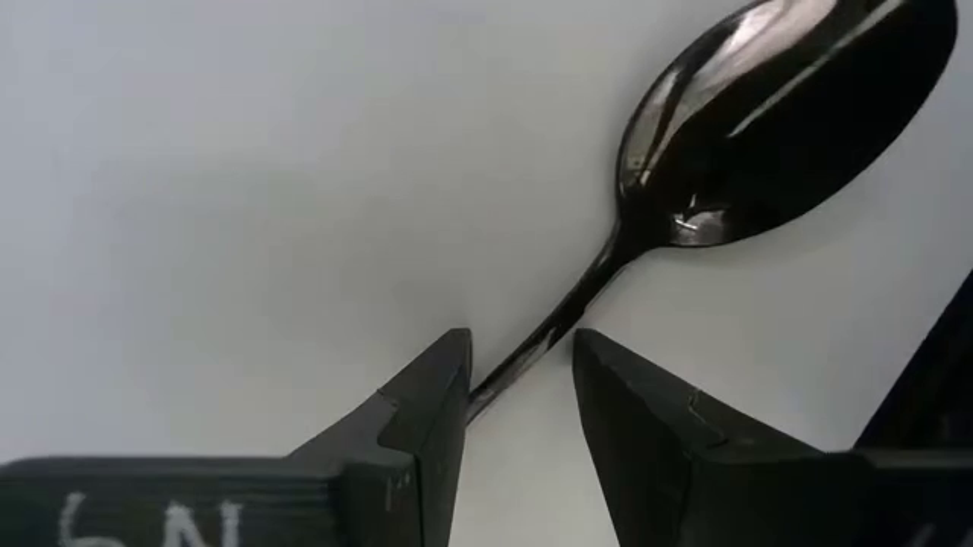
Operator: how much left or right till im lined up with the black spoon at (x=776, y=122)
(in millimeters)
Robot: Right: 38mm.
